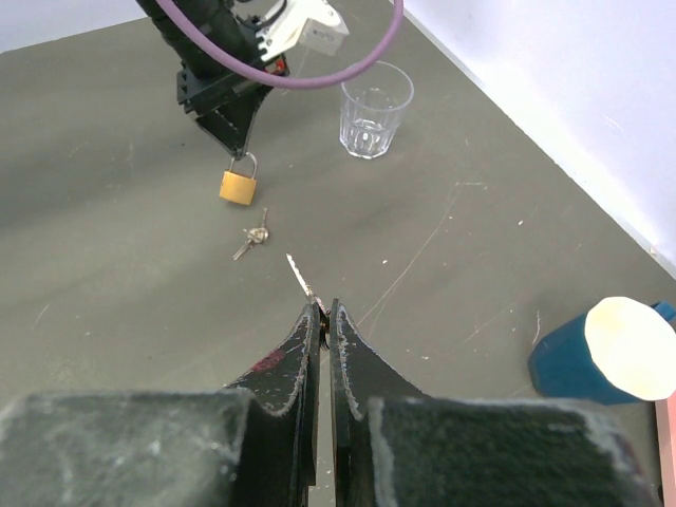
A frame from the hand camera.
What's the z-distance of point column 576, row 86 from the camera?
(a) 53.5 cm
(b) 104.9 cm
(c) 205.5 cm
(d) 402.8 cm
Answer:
a
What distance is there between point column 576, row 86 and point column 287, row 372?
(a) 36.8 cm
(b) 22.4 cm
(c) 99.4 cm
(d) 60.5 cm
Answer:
d
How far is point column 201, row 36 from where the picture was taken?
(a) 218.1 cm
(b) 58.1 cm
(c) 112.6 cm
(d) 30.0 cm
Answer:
d
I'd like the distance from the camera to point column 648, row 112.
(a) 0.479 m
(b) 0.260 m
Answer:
a
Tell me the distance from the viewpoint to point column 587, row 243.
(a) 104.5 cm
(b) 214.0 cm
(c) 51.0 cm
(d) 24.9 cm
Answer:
c
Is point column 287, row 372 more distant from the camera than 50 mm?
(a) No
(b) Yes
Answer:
b
